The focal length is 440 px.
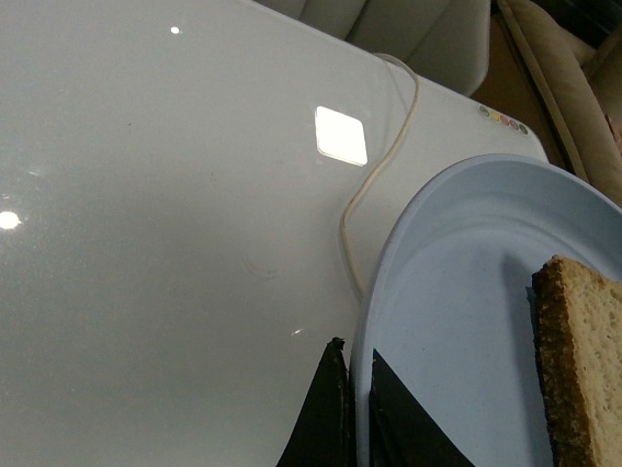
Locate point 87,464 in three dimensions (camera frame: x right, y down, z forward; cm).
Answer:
(-14.4, 14.9, 27.0)

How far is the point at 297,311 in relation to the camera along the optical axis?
406 millimetres

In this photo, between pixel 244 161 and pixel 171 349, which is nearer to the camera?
pixel 171 349

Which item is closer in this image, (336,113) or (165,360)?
(165,360)

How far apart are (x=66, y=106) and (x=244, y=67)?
0.712ft

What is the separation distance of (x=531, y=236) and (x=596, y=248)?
0.032 metres

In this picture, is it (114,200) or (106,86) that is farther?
(106,86)

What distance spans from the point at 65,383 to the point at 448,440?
0.957ft

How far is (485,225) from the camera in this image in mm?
158

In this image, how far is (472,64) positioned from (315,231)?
557 mm

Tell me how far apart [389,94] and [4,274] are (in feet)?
1.795

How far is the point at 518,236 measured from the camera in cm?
16.8

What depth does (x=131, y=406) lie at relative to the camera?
29.8 cm

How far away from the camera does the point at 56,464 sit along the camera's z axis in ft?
0.860

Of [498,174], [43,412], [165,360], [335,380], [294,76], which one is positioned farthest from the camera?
[294,76]

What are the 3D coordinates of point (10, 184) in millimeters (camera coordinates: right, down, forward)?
(-229, -37, 326)

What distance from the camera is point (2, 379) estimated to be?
0.874 feet

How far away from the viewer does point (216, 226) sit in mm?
403

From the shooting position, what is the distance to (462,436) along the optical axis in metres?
0.116

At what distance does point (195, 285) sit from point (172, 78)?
23.5cm

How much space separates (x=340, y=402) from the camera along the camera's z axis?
7.6cm

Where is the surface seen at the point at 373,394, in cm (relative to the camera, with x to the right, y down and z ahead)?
(1.1, 2.9, 7.9)

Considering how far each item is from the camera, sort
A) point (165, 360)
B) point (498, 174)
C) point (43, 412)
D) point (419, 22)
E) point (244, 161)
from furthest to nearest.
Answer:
1. point (419, 22)
2. point (244, 161)
3. point (165, 360)
4. point (43, 412)
5. point (498, 174)
